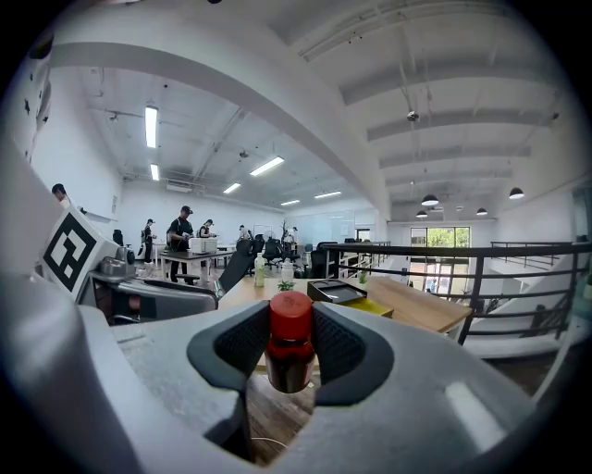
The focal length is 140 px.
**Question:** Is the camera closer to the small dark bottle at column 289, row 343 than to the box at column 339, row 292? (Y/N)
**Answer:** Y

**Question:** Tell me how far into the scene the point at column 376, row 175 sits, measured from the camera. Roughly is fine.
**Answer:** around 3.5 meters

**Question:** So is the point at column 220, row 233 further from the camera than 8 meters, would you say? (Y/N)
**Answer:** N

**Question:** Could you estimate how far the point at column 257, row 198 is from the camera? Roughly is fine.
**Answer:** around 6.0 meters

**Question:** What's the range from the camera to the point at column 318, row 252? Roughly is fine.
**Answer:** around 2.0 meters

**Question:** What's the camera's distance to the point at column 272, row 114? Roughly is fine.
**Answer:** around 1.0 meters

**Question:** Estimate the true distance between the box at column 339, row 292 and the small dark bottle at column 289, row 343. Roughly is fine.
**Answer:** around 0.6 meters

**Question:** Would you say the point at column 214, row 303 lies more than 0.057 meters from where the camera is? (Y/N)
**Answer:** Y

